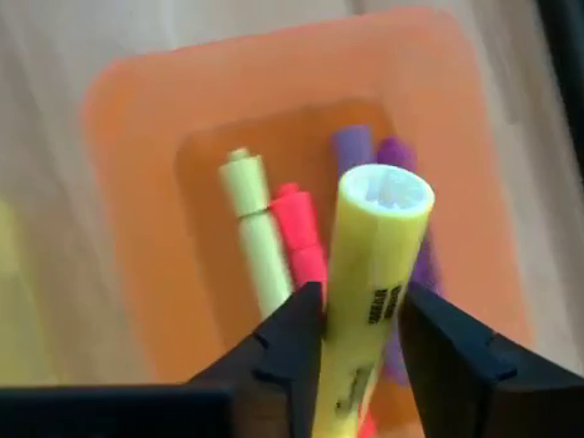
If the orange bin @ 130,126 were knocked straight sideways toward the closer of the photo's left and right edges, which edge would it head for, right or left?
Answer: Left.
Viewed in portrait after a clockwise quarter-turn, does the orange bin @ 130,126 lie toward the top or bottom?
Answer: Top.
